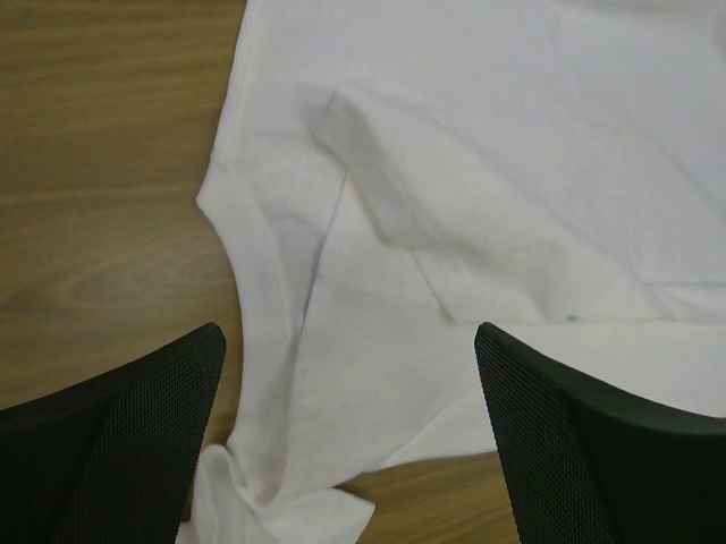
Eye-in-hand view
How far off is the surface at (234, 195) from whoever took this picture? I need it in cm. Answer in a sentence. The surface at (234, 195) has a depth from the camera of 26.2 centimetres.
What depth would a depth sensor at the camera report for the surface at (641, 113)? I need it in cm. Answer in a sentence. The range from the camera to the surface at (641, 113) is 32.0 centimetres.
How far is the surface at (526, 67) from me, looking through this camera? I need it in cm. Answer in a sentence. The estimated depth of the surface at (526, 67) from the camera is 30.0 centimetres.
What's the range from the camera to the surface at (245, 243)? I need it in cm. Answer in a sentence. The camera's distance to the surface at (245, 243) comes out to 26.4 centimetres.
